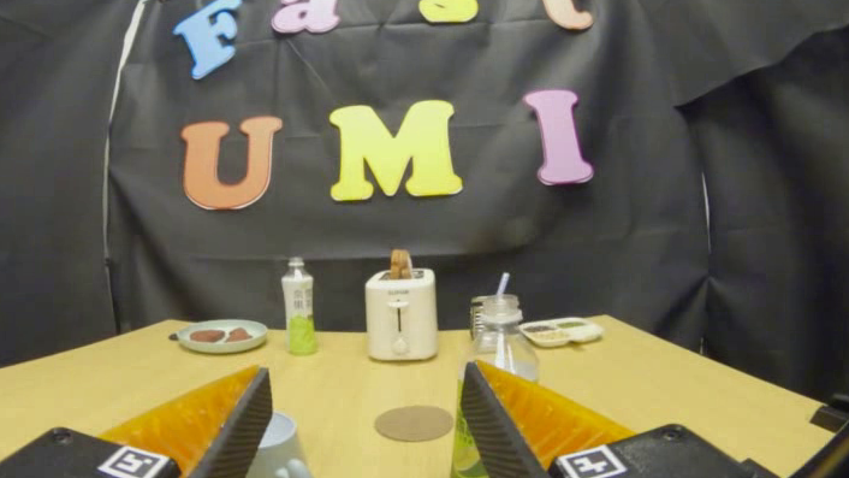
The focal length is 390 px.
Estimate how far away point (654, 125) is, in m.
0.83
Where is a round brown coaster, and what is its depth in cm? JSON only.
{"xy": [414, 424], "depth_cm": 39.8}
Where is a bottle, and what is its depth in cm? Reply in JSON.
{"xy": [500, 341], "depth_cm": 24.3}
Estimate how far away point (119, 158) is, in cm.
102.9
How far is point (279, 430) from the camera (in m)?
0.26
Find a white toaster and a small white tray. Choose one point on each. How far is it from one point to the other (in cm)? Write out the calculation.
White toaster: at (401, 314), depth ≈ 63.7 cm
Small white tray: at (562, 331), depth ≈ 66.0 cm
Difference across the image ≈ 32.9 cm
Depth difference = 66.0 − 63.7 = 2.3 cm
Straight-line distance = √(difference across the image² + depth difference²) = √(32.9² + 2.3²) = 33.0 cm
